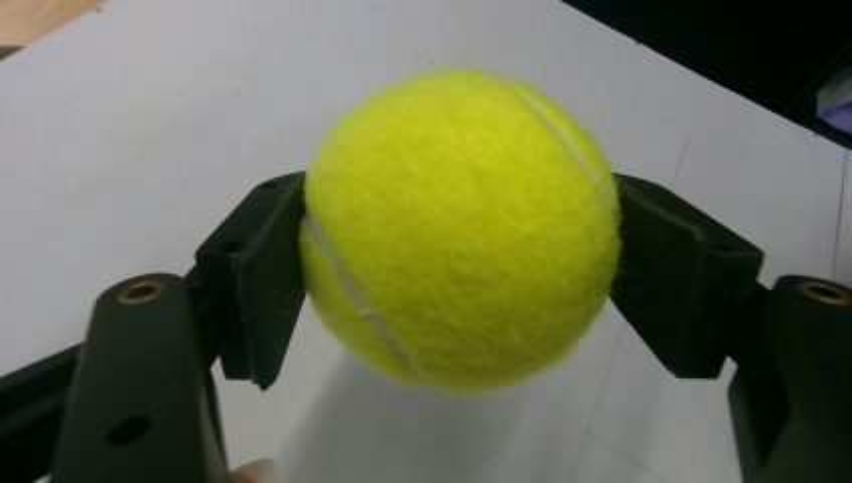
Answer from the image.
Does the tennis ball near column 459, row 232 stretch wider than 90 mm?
No.
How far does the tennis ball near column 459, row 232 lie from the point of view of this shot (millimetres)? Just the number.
82
